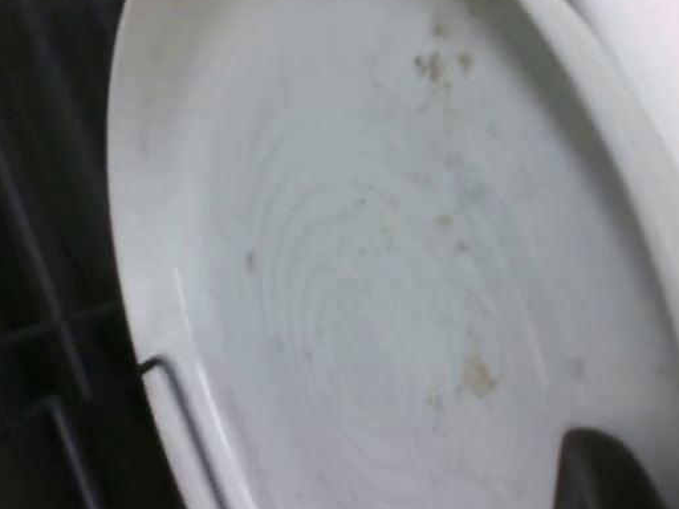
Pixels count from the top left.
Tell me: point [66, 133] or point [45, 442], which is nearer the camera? point [45, 442]
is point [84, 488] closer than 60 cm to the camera yes
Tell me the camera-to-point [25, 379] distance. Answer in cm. 31.0
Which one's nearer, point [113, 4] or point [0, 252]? point [0, 252]
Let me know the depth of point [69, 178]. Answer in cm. 34.8
